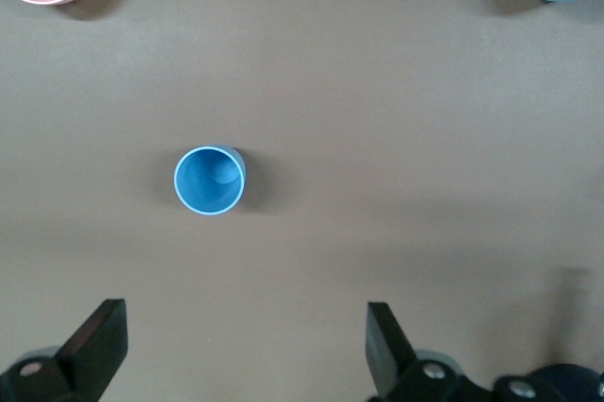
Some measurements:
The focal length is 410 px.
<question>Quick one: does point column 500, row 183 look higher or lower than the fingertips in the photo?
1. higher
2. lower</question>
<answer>1.</answer>
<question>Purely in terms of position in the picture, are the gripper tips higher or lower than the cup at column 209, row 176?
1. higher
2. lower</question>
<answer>2.</answer>
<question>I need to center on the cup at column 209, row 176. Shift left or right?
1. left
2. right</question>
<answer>1.</answer>
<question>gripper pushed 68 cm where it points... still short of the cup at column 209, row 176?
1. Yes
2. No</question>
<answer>2.</answer>
